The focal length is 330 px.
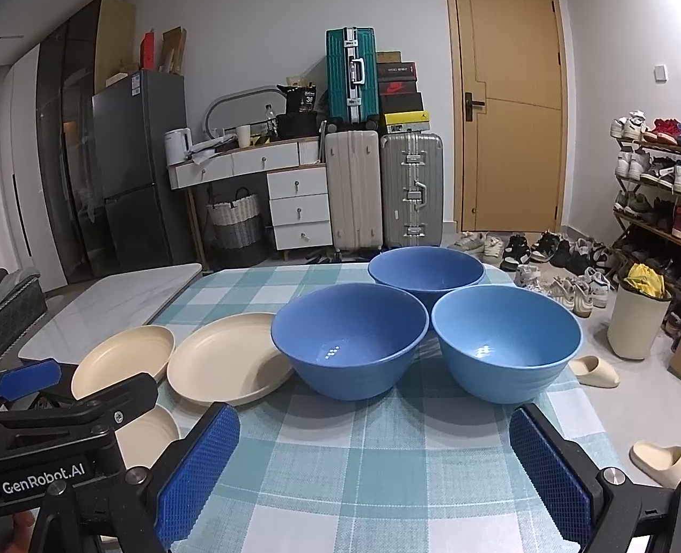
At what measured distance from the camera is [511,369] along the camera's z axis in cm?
24.2

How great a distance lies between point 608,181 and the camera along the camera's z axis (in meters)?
1.599

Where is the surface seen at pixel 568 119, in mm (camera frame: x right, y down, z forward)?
(1699, -1294, 1891)

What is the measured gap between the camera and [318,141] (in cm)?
175.4

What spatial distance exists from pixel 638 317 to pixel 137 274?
6.195ft

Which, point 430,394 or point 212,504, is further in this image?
point 430,394

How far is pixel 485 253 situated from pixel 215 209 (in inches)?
63.02

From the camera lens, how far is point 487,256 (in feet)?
5.693

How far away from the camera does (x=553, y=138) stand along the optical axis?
198.7 cm

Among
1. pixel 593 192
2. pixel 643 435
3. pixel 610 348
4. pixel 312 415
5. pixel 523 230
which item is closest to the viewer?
pixel 312 415

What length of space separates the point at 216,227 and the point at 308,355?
5.850ft

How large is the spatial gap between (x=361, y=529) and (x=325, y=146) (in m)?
1.774

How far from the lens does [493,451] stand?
254mm

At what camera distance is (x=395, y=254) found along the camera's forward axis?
51.7cm

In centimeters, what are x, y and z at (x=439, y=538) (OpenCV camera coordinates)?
(7.2, 20.0, 18.5)

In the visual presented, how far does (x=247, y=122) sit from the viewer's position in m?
2.033

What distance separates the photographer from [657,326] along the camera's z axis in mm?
771

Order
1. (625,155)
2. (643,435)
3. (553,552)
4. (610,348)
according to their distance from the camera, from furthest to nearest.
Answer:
1. (625,155)
2. (610,348)
3. (643,435)
4. (553,552)

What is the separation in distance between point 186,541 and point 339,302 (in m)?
0.324

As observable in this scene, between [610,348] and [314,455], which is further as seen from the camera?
[610,348]

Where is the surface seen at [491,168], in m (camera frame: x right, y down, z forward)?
(1.072, -0.823, 2.140)

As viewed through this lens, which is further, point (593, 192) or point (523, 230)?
point (523, 230)

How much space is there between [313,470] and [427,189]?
1.706 metres
